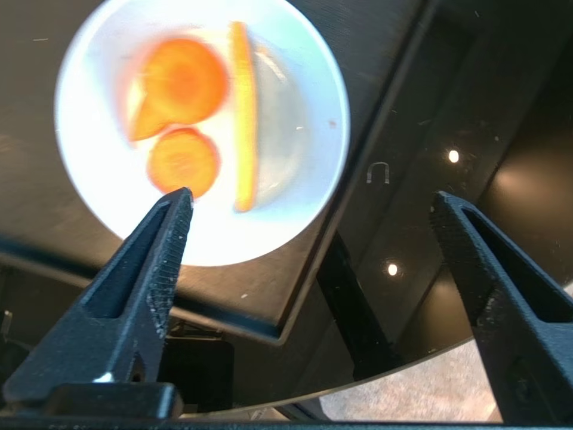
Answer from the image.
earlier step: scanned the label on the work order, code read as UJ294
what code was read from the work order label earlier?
UJ294
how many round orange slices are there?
two
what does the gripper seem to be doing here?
it seems to be handling a dish with food pieces in it, maybe moving or clearing it.
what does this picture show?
a gripper's two dark fingers over a shiny black surface, with a pale round dish holding orange pieces that look like carrot on a dark tray-like surface.
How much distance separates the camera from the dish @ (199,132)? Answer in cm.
The dish @ (199,132) lies at roughly 21.3 centimeters from the camera.
